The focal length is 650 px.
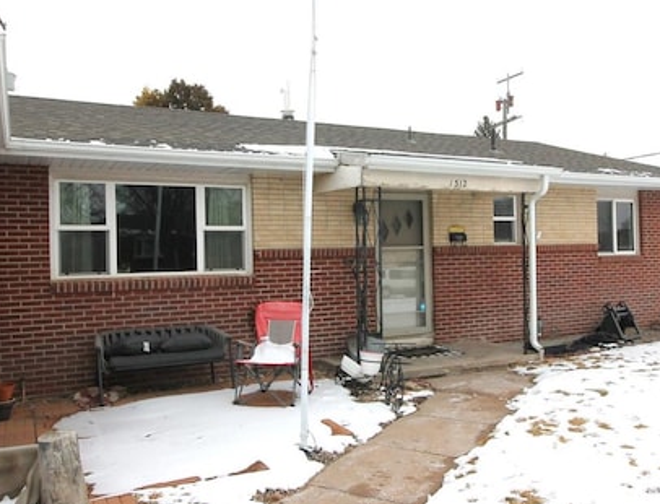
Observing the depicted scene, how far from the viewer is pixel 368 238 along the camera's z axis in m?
9.38

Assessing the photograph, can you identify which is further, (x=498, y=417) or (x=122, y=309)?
(x=122, y=309)

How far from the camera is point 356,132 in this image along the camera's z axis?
41.8 ft

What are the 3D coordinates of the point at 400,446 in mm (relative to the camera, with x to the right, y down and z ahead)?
(605, 1665, 5455)

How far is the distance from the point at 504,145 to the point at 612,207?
2868 mm

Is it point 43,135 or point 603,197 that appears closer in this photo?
point 43,135

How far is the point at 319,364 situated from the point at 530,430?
3.50 meters

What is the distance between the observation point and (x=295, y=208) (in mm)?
8754

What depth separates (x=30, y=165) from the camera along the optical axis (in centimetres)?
729

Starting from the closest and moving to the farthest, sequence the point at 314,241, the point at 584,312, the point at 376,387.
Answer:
the point at 376,387 < the point at 314,241 < the point at 584,312

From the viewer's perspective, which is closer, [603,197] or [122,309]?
[122,309]

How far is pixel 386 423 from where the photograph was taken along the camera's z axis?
20.3 feet

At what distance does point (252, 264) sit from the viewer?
334 inches

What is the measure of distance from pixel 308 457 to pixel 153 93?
25450 millimetres

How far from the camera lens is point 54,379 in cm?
724

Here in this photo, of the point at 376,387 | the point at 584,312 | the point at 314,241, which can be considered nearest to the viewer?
the point at 376,387

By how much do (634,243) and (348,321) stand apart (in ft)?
21.7

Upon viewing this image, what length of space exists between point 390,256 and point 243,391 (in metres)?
3.30

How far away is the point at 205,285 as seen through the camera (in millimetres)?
8154

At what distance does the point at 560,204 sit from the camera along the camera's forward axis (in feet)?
37.1

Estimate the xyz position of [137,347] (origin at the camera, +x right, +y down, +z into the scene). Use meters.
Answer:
(-2.13, 1.06, 7.06)

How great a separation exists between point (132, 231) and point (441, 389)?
4.19 metres

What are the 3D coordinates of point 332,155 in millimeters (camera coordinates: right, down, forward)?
(28, -1264, 8680)
